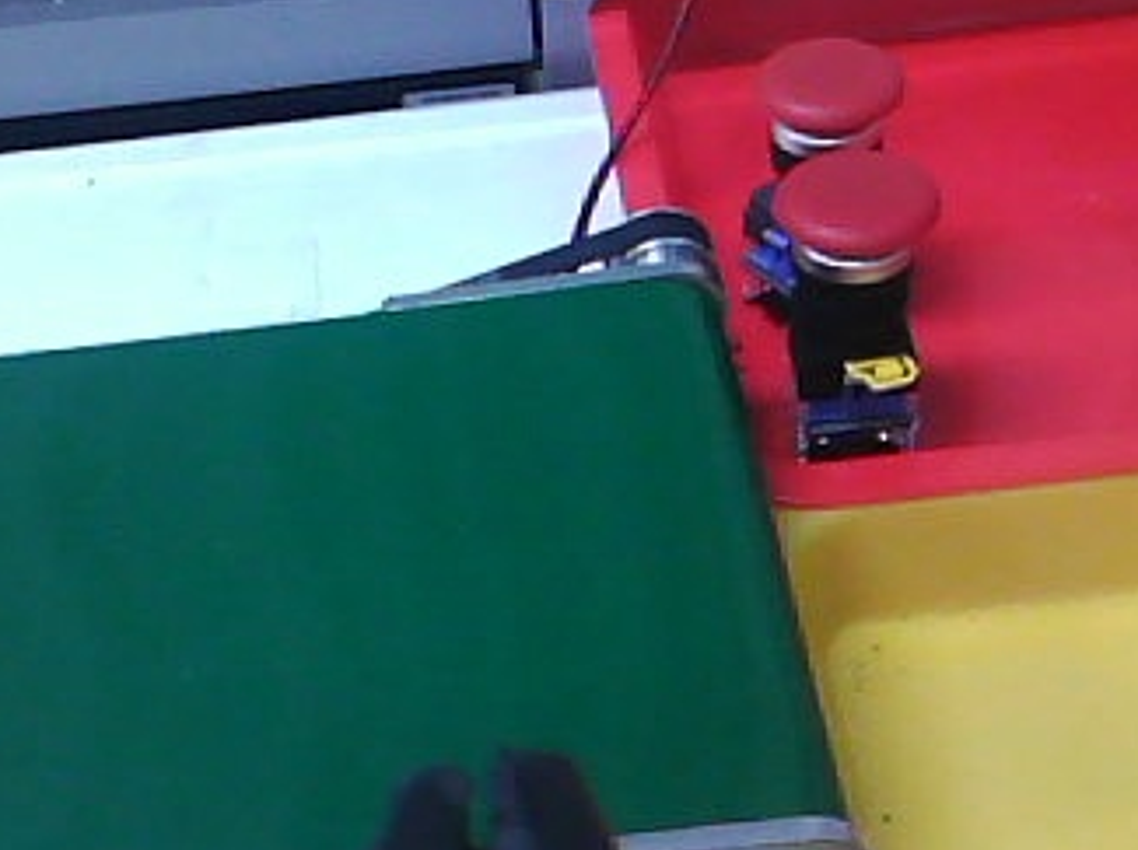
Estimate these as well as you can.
Measured across, the red button located at (856, 204) comes to 4 cm.
The depth of the red button located at (856, 204) is 40 cm.
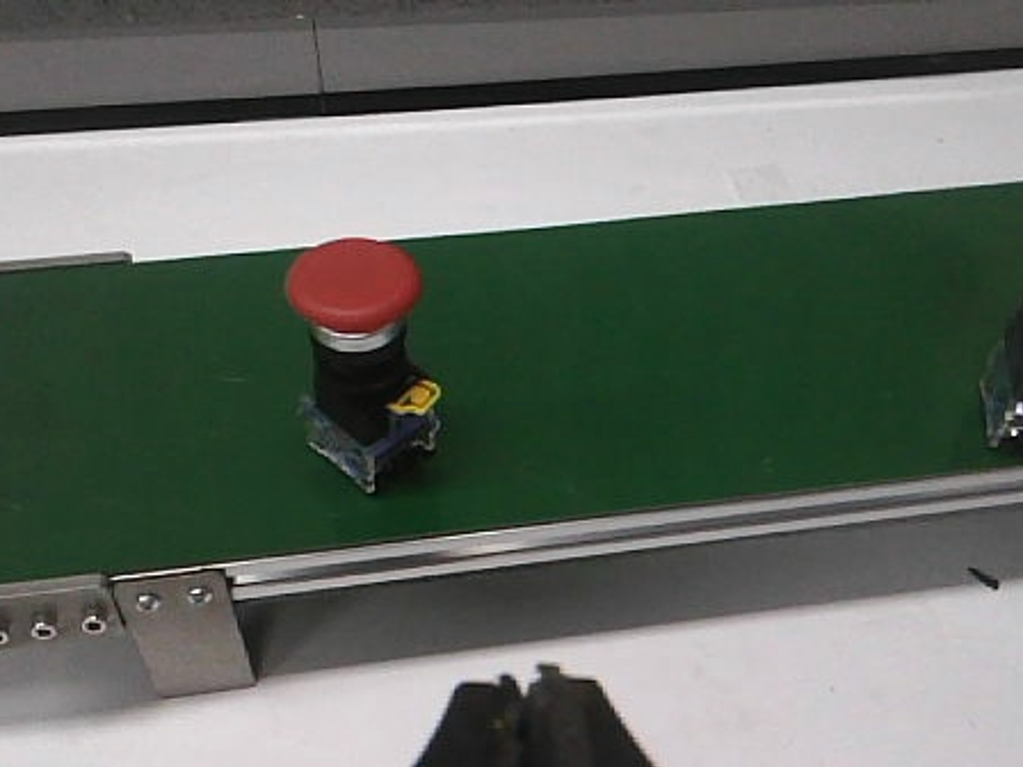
The depth of the green conveyor belt is 38 cm.
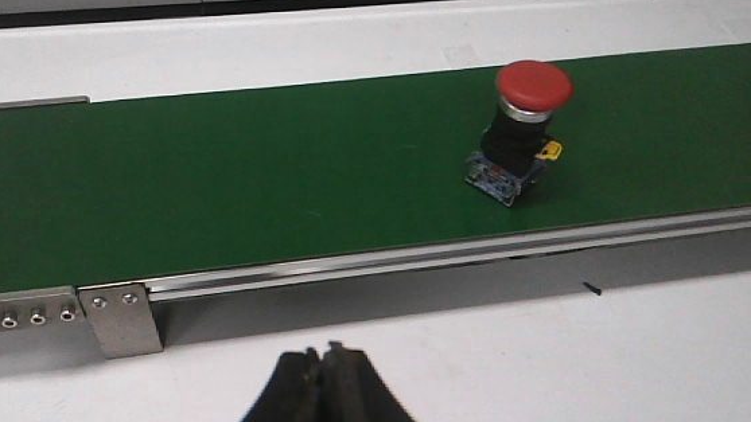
The depth of the green conveyor belt is 39 cm.
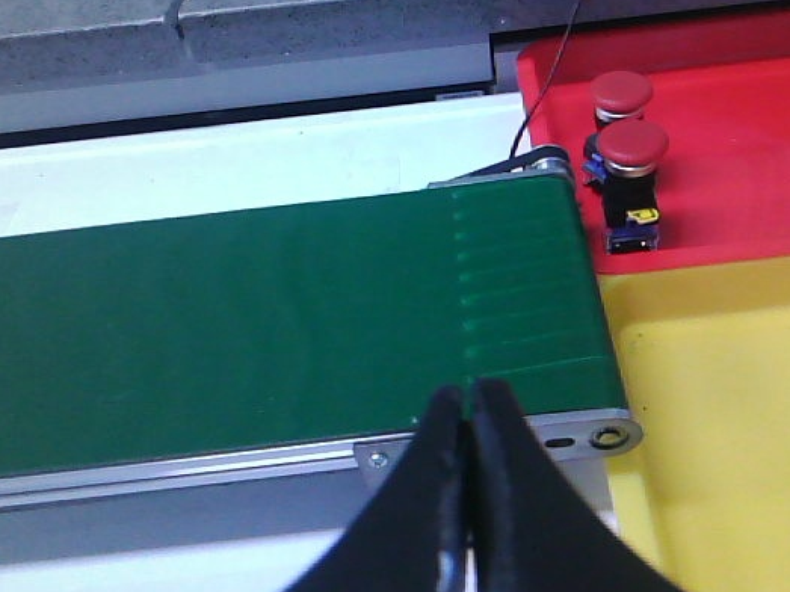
The depth of the red button located at (629, 142) is 40 cm.
